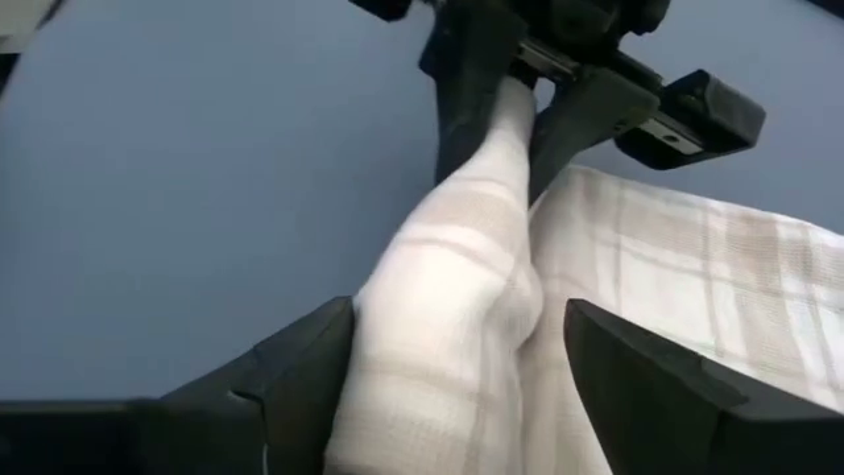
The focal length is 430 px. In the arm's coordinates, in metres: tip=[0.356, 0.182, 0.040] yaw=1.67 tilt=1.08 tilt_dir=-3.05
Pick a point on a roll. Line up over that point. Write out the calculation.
Roll: pixel (449, 290)
Where the gripper would land: (464, 312)
Error right in the image ≈ -0.005 m
Error up in the image ≈ 0.003 m
Image right, in the arm's axes = (cos(yaw), sin(yaw)) = (cos(1.67), sin(1.67)) = (-0.099, 0.995)
Image up, in the arm's axes = (-sin(yaw), cos(yaw)) = (-0.995, -0.099)
Move = error right × image right + error up × image up = -0.005 × (-0.099, 0.995) + 0.003 × (-0.995, -0.099) = (-0.002, -0.005) m
Target = tip + move = (0.356, 0.182) + (-0.002, -0.005) = (0.354, 0.177) m
Length of the move = √((-0.002)² + (-0.005)²) = 0.005 m
Already lined up (within 0.02 m)? 0.005 < 0.02, so yes
